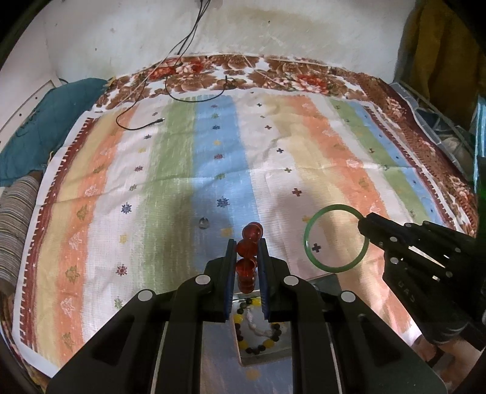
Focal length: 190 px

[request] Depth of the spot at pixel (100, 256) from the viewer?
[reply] 247 millimeters
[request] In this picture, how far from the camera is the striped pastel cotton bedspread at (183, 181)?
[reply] 354 millimeters
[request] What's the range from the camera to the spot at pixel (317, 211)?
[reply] 334 millimeters
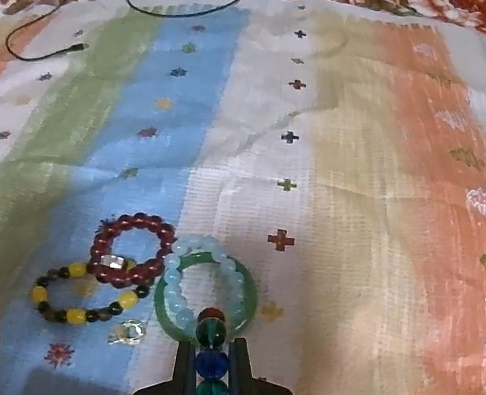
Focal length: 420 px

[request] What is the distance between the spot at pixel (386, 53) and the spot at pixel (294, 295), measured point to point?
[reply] 390 millimeters
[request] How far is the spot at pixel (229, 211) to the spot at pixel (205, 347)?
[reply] 220 millimeters
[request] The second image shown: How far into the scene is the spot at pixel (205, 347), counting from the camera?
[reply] 118 millimeters
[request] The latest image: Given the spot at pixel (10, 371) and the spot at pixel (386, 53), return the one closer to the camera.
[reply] the spot at pixel (10, 371)
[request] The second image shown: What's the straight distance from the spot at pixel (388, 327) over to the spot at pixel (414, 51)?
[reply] 427 millimeters
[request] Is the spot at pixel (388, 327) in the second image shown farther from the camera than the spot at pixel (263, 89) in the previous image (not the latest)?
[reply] no
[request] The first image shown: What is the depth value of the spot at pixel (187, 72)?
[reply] 663 millimeters
